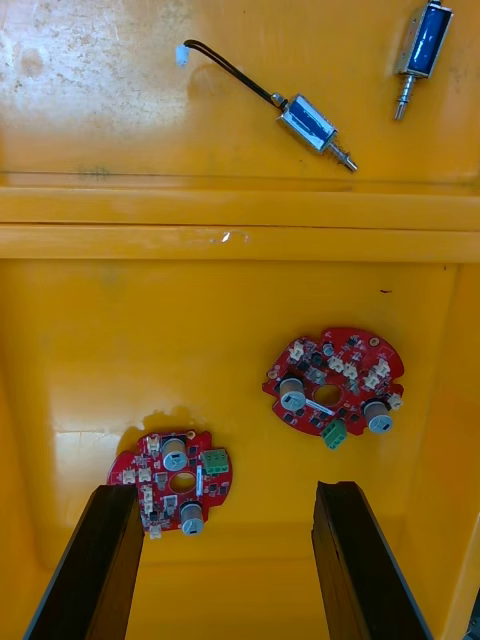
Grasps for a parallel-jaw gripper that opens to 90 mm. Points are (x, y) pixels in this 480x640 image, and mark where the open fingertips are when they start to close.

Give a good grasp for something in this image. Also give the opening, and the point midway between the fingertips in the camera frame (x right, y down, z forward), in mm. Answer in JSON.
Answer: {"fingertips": [[299, 167], [343, 111]], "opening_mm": 37, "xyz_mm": [51, -96, 220]}

